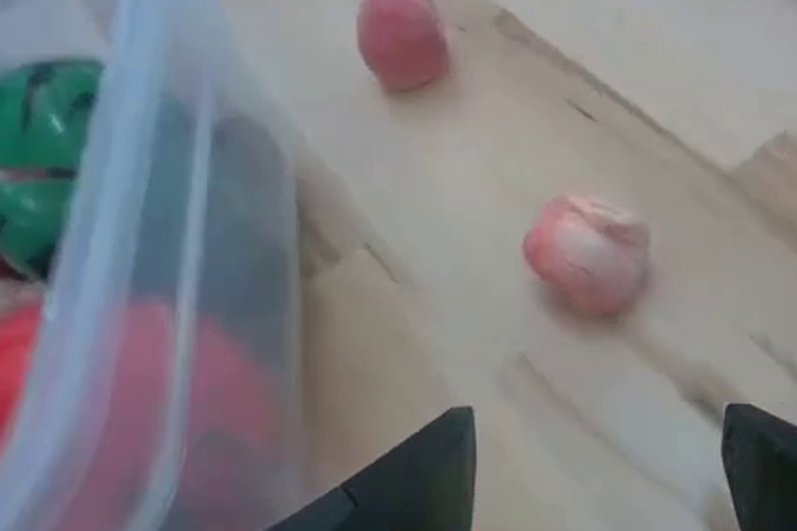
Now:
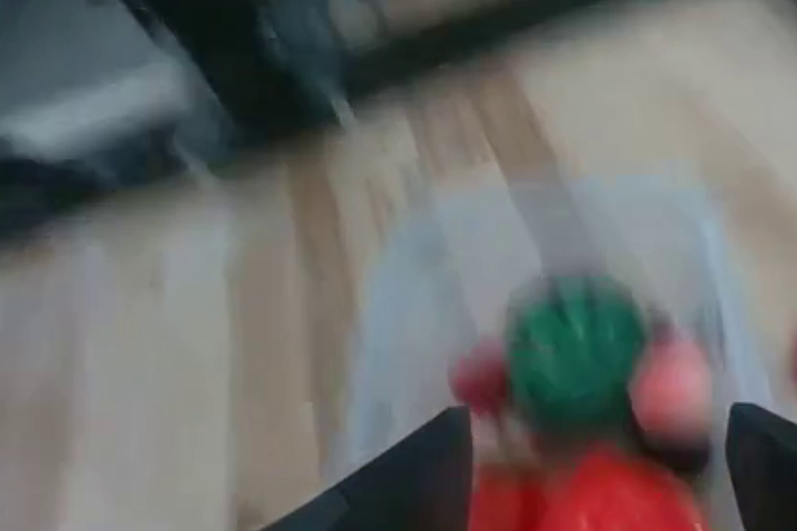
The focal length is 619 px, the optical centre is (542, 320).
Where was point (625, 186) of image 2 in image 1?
out of view
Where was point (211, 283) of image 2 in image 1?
out of view
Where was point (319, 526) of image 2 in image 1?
on the gripper
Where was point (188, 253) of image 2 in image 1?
out of view
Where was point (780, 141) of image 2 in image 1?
out of view
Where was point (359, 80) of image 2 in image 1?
out of view
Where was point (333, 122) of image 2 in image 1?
out of view
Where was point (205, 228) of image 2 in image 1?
out of view
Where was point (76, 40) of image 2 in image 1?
out of view
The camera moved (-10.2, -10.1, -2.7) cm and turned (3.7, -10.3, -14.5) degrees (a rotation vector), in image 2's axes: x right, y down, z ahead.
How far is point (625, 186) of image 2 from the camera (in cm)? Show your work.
Same point in image 1: out of view, so can't triangulate
Estimated depth ≈ 34.6 cm
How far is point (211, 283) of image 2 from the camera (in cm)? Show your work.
Same point in image 1: out of view, so can't triangulate
Estimated depth ≈ 37.0 cm
